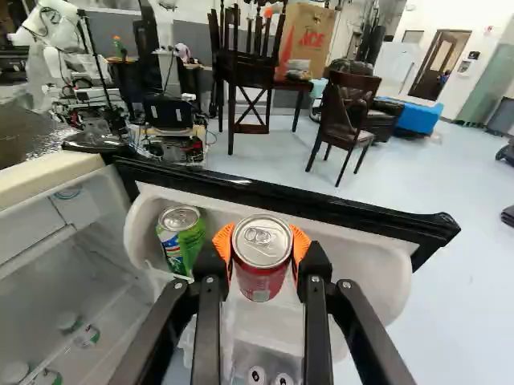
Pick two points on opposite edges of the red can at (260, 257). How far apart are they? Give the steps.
True size ≈ 4.0 cm
Opposite edges: (235, 257), (288, 257)
Apparent size = 288 - 235 = 53 px
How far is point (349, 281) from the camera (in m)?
0.127
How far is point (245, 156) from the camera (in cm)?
214.4
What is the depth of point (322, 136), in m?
1.828
